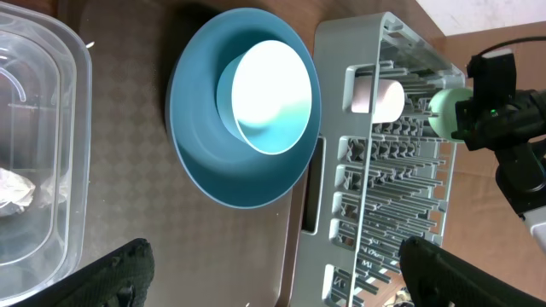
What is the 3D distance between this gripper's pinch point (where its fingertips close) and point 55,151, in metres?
0.20

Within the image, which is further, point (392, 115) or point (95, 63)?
point (392, 115)

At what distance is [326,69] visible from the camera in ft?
1.31

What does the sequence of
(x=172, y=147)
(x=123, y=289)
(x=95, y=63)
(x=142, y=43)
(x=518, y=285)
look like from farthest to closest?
(x=518, y=285)
(x=172, y=147)
(x=142, y=43)
(x=95, y=63)
(x=123, y=289)

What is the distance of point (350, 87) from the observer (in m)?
0.38

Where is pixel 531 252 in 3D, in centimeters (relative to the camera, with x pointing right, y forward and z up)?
(65.2, 69.6, -25.0)

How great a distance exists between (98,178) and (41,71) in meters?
0.09

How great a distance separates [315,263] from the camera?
0.42 meters

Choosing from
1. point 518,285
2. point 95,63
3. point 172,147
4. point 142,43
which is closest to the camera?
point 95,63

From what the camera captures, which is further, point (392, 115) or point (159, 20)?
point (392, 115)

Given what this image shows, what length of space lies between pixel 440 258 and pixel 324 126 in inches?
13.45

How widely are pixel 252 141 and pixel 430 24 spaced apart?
700mm

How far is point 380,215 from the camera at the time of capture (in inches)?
22.16

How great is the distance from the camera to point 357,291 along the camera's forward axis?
17.09 inches

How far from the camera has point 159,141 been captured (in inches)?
10.56

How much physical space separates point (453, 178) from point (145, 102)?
2.864 ft

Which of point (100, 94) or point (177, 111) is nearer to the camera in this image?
point (100, 94)

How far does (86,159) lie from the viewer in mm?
223

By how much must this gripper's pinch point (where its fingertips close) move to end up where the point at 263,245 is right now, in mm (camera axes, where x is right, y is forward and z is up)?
(-15, 294, -94)

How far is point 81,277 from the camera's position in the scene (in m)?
0.07

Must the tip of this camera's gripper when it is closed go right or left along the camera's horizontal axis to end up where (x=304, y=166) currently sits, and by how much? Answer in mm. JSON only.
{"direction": "right", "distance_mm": 38}

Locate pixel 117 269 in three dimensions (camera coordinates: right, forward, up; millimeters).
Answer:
(-44, 76, -32)

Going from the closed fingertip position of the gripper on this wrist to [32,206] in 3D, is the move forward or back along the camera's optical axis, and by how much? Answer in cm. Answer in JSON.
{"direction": "forward", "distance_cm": 10.0}

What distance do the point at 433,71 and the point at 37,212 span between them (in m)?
0.71

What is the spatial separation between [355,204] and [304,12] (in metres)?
0.28

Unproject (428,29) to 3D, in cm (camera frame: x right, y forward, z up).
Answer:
(41.6, 74.1, 33.7)

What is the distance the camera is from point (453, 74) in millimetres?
649
